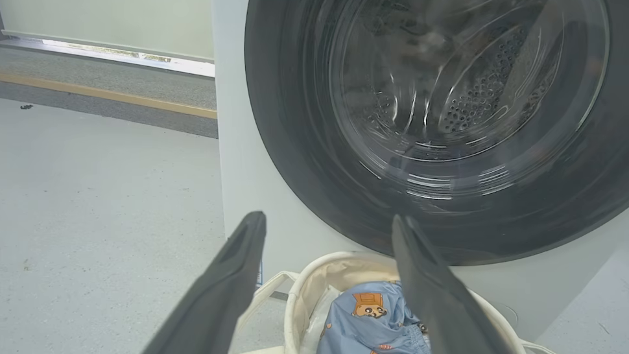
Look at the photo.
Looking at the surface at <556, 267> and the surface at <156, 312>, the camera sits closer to the surface at <556, 267>.
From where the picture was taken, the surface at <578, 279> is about 46 centimetres away.
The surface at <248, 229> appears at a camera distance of 10 centimetres.
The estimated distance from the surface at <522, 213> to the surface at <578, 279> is 20 centimetres.
